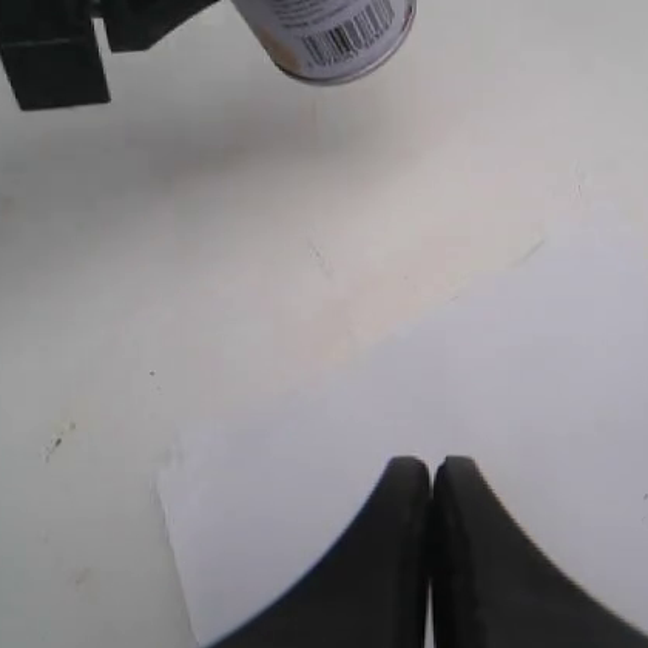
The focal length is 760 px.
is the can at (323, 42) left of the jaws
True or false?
True
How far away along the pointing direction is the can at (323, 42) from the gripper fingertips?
Approx. 188 mm
